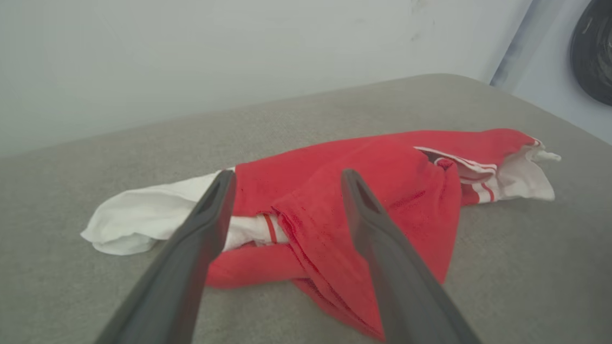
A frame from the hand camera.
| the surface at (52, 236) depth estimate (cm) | 21.2 |
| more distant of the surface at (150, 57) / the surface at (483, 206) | surface at (150, 57) |
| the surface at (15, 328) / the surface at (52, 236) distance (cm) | 7.7 |
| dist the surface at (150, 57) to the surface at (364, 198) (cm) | 50.3 |
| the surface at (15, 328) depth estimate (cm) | 15.8 |
